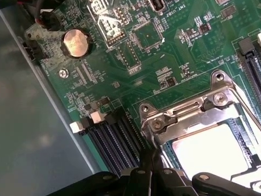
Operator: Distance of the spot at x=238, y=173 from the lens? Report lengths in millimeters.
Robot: 147 mm
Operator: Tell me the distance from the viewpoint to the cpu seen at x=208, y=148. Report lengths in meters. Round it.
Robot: 0.15 m
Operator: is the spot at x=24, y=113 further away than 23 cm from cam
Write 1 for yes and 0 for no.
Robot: 0
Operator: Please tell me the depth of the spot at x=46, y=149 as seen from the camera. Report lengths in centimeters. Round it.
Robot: 15 cm
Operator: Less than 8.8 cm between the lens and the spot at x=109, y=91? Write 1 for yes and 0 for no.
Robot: 0
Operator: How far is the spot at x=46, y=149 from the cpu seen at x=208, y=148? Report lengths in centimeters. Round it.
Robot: 11 cm
